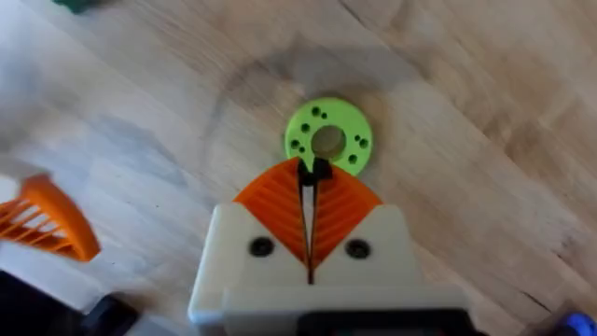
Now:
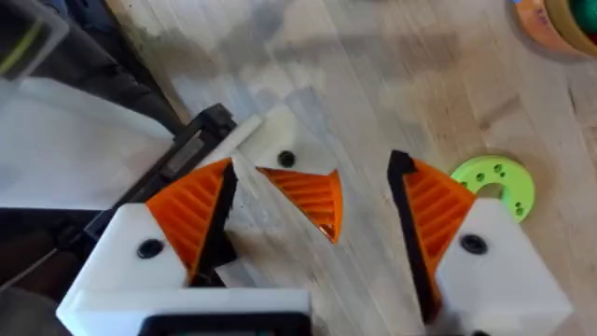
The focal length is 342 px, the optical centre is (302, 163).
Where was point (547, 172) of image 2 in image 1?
[371, 91]
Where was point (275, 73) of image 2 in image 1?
[62, 120]
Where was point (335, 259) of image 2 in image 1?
hidden
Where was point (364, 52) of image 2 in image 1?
[133, 61]
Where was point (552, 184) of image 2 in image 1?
[383, 100]
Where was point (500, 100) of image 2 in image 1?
[287, 45]
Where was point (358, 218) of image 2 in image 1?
hidden
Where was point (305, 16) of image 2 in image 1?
[58, 54]
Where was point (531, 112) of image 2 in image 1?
[322, 43]
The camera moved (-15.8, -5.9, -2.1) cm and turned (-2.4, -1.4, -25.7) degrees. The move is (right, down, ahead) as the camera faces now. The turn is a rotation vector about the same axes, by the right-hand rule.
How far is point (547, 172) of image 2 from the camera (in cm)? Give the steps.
In image 1: (371, 91)
Lens distortion: small
Corrected for the turn = (371, 91) rotated by (2.4, 1.4, 25.7) degrees = (408, 115)
Shift in x = 408 - 547 = -139 px
Pixels from centre = 408 - 302 = 106 px
Depth = (focal length * move right - pixels from centre * move ahead) / shift = (342 * (-15.8) - 106 * (-2.1)) / (-139) = (-5403.6 - (-222.6)) / (-139) = -5181 / (-139) = 37.3 cm
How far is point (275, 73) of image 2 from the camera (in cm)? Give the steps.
In image 1: (62, 120)
Lens distortion: small
Corrected for the turn = (62, 120) rotated by (2.4, 1.4, 25.7) degrees = (116, 9)
Shift in x = 116 - 275 = -159 px
Pixels from centre = 116 - 302 = -186 px
Depth = (focal length * move right - pixels from centre * move ahead) / shift = (342 * (-15.8) - (-186) * (-2.1)) / (-159) = (-5403.6 - 390.6) / (-159) = -5794.2 / (-159) = 36.4 cm
